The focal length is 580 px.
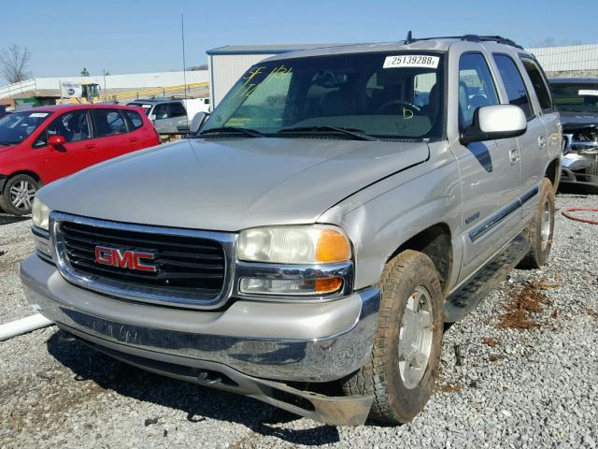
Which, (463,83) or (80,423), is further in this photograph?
(463,83)

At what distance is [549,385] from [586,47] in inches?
1620

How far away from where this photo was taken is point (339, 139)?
3312 mm

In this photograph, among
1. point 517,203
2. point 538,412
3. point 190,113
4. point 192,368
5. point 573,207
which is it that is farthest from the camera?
point 190,113

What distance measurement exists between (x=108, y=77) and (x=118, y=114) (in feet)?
213

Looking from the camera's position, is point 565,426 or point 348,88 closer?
point 565,426

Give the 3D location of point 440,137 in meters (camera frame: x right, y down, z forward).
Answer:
(0.79, -0.48, 3.24)

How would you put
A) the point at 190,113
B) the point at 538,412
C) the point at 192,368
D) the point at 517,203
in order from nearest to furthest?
the point at 192,368
the point at 538,412
the point at 517,203
the point at 190,113

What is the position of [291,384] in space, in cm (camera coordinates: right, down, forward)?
(-3, 71, 256)

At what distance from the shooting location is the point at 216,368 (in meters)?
2.34

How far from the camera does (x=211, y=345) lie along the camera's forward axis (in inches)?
89.7

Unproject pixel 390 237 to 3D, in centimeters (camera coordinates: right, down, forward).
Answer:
(39, 5, 248)

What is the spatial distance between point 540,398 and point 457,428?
0.58 meters

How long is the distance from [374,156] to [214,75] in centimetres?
2466

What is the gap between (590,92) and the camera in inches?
380

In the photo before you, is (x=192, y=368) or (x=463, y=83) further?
(x=463, y=83)

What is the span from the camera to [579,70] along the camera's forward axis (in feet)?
124

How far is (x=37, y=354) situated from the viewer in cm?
374

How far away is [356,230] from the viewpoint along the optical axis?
7.58ft

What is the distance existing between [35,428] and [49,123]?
7667 mm

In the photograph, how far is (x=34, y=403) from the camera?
10.3 feet

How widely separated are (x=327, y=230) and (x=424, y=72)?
1.75 m

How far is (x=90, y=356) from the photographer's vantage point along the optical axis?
3713 millimetres
